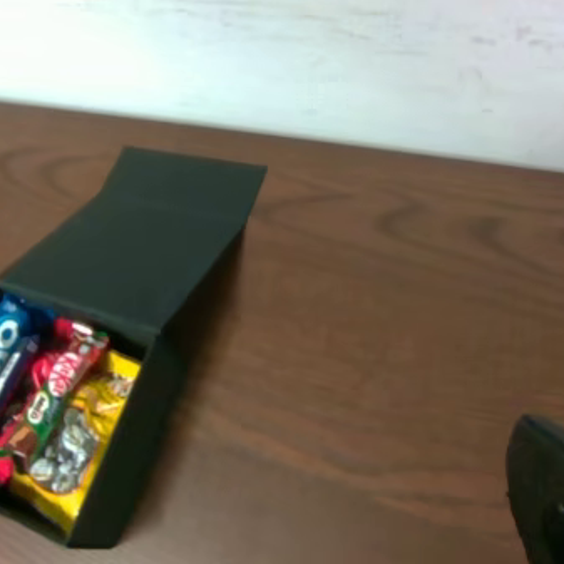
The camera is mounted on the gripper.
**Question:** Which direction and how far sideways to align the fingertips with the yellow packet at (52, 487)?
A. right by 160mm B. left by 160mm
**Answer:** B

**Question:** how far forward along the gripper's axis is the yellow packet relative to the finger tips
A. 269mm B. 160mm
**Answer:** A

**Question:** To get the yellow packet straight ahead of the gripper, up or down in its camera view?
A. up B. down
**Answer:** B

